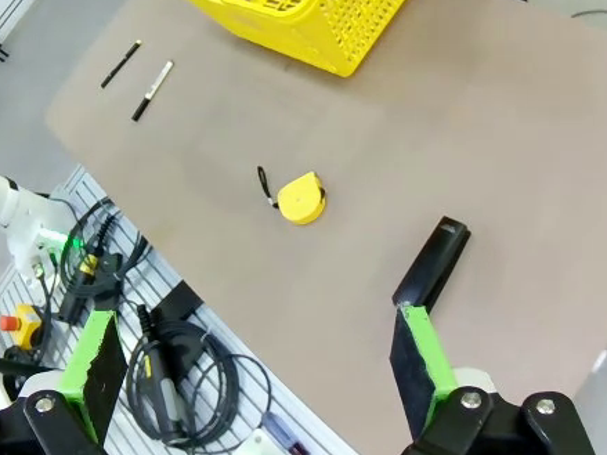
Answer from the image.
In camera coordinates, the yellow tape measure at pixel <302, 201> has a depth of 64.0 centimeters.
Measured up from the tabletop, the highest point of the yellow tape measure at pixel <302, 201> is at 2.4 centimeters.
